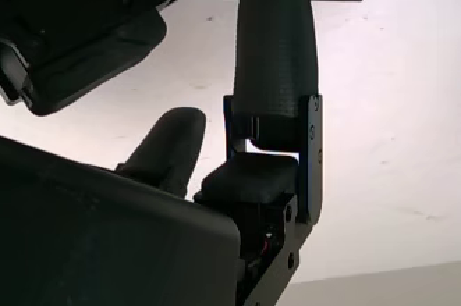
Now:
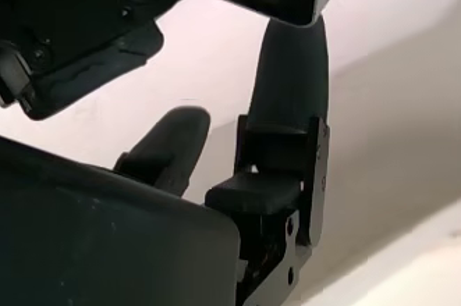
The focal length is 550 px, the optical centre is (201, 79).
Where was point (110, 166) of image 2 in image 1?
hidden
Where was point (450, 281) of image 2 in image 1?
out of view
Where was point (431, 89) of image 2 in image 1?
out of view
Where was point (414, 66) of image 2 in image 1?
out of view
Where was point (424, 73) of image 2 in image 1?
out of view
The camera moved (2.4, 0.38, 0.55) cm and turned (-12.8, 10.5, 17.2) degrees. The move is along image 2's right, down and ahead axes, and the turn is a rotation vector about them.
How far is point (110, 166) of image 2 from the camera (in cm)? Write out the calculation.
In image 1: hidden, so can't triangulate
Depth by eye ≈ 64.9 cm
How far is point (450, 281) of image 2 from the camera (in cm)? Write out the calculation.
In image 1: out of view, so can't triangulate
Depth by eye ≈ 95.2 cm
